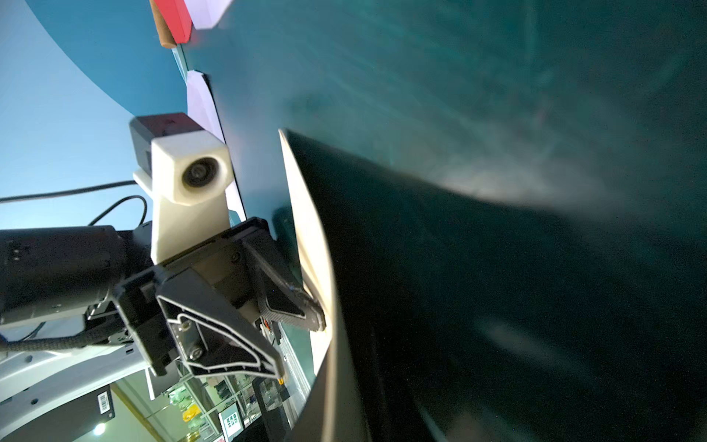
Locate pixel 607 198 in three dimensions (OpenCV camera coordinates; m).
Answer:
(0.030, -0.001, 0.029)

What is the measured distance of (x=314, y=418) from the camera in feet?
0.17

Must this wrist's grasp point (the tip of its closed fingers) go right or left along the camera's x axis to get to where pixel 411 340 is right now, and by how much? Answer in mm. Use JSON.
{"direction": "right", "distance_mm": 17}

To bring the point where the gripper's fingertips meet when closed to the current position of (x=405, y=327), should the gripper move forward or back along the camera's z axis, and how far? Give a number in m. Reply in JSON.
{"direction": "back", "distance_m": 0.018}

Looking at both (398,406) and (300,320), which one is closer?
(398,406)

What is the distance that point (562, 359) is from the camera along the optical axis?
0.04 meters

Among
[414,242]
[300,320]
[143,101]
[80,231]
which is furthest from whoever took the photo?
[143,101]

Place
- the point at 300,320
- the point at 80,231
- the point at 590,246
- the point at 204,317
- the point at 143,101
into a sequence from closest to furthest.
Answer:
the point at 590,246, the point at 204,317, the point at 300,320, the point at 80,231, the point at 143,101

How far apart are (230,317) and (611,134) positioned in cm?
15.4

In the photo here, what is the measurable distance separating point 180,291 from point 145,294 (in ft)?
0.09

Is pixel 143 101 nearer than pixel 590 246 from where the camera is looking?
No

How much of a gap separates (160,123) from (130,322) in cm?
10.8

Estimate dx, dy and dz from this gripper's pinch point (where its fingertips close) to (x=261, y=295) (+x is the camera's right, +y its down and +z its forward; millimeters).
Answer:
(-68, 10, 86)

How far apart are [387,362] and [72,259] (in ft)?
0.74

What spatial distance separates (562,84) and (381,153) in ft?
0.12

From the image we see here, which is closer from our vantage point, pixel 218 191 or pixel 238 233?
pixel 218 191

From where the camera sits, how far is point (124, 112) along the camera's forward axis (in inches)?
20.82

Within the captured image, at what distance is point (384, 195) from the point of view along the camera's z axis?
0.216ft

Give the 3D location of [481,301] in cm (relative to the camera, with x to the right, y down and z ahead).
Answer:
(2.5, 1.8, 4.9)

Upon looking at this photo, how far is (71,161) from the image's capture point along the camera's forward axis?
51.7 centimetres

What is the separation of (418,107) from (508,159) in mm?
19

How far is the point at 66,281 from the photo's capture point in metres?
0.17

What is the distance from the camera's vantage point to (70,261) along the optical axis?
0.561 feet

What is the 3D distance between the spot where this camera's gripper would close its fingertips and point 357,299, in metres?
0.02

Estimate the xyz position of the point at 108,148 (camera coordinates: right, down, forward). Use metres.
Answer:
(-0.536, -0.117, 0.539)

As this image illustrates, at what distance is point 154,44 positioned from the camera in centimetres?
50.8

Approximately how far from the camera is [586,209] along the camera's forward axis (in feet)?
0.10
